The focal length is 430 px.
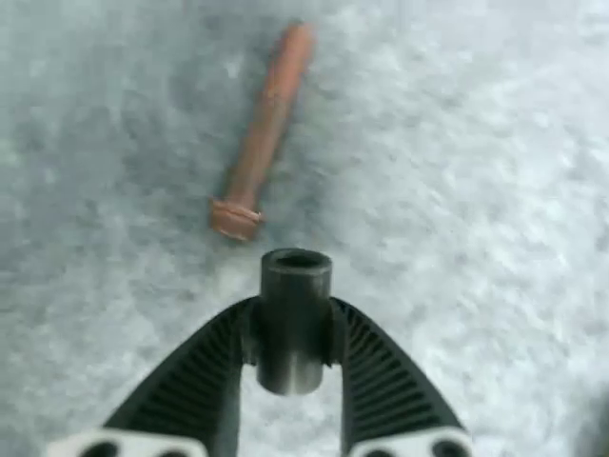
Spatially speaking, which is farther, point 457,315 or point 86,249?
point 457,315

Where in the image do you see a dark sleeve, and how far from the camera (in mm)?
(294, 286), 107 mm

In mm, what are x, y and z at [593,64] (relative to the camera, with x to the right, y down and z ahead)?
(107, -63, 165)

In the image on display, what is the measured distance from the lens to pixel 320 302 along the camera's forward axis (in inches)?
4.36

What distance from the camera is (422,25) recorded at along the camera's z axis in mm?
153

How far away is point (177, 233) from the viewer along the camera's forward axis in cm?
14.2

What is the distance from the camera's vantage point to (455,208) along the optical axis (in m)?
0.157

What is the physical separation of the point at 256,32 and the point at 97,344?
0.375 ft

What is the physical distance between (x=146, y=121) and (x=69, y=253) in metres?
0.049

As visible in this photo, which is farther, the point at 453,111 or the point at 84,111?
the point at 453,111

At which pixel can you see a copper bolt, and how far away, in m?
(262, 134), 0.137 m

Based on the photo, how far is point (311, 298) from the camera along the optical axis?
109 millimetres

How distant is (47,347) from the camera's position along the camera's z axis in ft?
0.446

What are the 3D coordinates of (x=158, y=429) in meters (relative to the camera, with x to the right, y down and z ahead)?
(-0.028, 0.036, 0.077)

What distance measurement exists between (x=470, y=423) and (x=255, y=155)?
0.124 meters

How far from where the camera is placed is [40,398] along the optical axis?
0.136m

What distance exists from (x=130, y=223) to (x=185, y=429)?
81mm

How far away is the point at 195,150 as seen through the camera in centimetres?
14.2
